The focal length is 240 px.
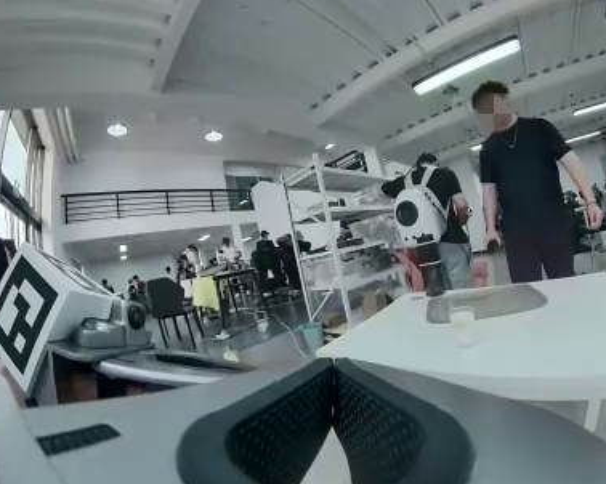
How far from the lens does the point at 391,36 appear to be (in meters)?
1.849

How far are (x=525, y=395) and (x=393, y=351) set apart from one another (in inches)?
12.23

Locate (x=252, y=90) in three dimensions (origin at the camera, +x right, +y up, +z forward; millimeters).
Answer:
(-612, 1716, 2501)

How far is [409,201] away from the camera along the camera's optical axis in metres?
1.474

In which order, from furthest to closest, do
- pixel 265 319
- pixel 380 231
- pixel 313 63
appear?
pixel 265 319, pixel 380 231, pixel 313 63

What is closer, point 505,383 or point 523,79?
point 505,383

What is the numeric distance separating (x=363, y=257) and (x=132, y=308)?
2.769 metres

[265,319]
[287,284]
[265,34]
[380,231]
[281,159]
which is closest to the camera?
[265,34]

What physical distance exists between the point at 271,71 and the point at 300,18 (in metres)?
0.706

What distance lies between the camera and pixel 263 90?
2.537m

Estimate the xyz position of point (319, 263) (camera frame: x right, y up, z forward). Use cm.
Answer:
(18.3, -23.9, 265.1)

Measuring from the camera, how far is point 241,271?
10.676ft

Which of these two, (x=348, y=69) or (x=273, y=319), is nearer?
(x=348, y=69)

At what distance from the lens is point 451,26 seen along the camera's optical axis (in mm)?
1552

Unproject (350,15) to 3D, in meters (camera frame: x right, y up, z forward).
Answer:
(0.345, 1.978, 1.610)

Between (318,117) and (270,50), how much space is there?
1.207m

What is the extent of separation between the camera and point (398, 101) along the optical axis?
3102mm

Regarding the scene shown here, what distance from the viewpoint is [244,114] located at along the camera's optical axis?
101.59 inches

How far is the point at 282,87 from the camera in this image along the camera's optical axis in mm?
2548

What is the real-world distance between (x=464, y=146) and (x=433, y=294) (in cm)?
572.5

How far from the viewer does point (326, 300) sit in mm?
2600

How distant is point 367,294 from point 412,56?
256.5cm
